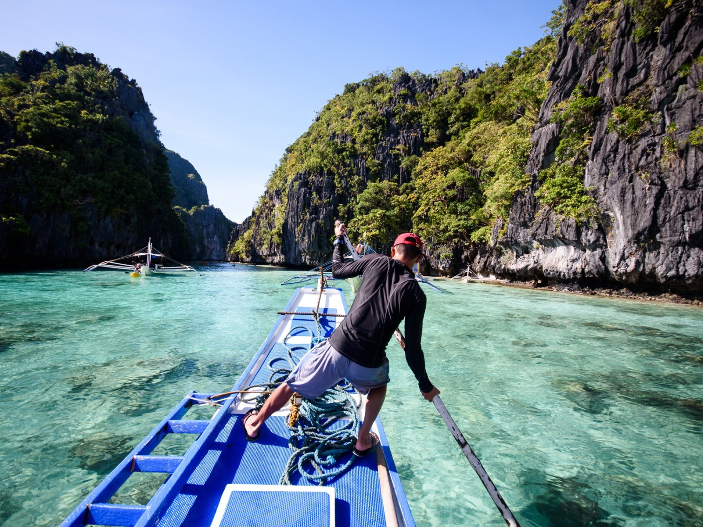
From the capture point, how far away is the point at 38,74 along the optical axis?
38043mm

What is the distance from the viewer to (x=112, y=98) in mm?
42294

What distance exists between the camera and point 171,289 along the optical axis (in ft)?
50.9

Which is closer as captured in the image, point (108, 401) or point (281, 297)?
point (108, 401)

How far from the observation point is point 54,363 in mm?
5221

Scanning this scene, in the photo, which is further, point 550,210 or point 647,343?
point 550,210

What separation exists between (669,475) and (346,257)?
12.3ft

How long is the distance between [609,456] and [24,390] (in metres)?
7.06

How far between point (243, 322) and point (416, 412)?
6.08 m

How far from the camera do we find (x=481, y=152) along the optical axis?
28.7 metres

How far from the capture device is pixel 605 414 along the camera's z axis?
4.31 metres

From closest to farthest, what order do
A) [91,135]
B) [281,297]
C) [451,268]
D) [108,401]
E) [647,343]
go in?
[108,401] < [647,343] < [281,297] < [451,268] < [91,135]

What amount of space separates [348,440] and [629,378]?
5.60 meters

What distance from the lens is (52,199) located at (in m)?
28.0

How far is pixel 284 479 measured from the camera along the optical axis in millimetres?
2086

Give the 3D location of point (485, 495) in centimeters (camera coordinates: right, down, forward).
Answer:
(113, 196, 279)

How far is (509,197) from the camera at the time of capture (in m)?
22.7

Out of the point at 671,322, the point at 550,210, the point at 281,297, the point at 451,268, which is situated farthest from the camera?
the point at 451,268

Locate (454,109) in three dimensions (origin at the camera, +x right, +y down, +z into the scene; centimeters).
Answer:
(1124, -1698, 3605)

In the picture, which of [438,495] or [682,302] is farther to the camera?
[682,302]

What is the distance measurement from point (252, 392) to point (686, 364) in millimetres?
8021

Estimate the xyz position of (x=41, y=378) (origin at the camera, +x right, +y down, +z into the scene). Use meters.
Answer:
(-4.54, 1.68, 4.65)

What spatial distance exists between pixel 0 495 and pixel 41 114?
1611 inches
